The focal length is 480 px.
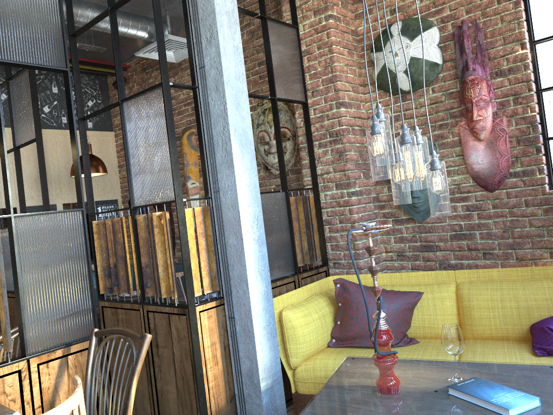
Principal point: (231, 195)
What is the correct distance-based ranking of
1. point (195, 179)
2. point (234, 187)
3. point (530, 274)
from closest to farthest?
point (234, 187)
point (530, 274)
point (195, 179)

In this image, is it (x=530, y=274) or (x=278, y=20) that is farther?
(x=278, y=20)

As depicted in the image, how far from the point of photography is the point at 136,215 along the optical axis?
9.54 ft

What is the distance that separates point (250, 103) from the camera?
179 inches

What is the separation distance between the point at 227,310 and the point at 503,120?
2.12 m

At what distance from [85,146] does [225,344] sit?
5.42 ft

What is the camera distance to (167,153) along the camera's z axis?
2.69m

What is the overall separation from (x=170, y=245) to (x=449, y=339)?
4.92ft

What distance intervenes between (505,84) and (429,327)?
1.63 metres

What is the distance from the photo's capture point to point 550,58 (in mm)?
2996

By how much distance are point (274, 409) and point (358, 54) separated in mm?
2649

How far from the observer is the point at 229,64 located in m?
2.74

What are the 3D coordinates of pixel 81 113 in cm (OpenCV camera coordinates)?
(-105, -57, 333)

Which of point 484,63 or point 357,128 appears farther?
point 357,128

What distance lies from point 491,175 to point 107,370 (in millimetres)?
2632

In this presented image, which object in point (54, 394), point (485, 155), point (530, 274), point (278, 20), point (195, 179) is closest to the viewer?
point (54, 394)

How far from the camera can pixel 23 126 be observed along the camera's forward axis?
157 inches

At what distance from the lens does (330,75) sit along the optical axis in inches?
139

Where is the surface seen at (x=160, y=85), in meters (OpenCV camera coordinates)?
(-0.40, -0.62, 2.70)

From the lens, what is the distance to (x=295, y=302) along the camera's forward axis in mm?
3100

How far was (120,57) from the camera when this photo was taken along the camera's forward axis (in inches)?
118

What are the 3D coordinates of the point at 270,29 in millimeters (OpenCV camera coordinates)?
(280, -1202, 3452)

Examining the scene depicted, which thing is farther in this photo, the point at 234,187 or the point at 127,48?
the point at 127,48
